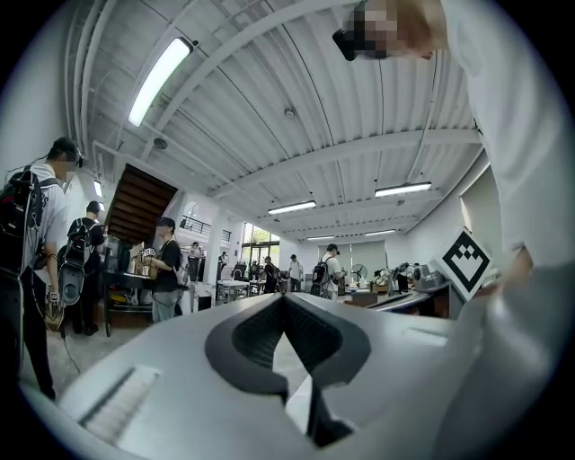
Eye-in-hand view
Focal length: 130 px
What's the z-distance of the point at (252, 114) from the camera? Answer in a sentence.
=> In this image, the depth of the point at (252, 114) is roughly 52.9 in.
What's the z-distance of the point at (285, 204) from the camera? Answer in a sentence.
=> In this image, the depth of the point at (285, 204) is roughly 145.0 in.
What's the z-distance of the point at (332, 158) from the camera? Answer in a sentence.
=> In this image, the depth of the point at (332, 158) is roughly 70.3 in.
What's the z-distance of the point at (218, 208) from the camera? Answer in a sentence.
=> In this image, the depth of the point at (218, 208) is roughly 123.3 in.
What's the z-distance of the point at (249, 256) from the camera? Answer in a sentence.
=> In this image, the depth of the point at (249, 256) is roughly 197.4 in.
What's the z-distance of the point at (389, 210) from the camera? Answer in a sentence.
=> In this image, the depth of the point at (389, 210) is roughly 142.2 in.
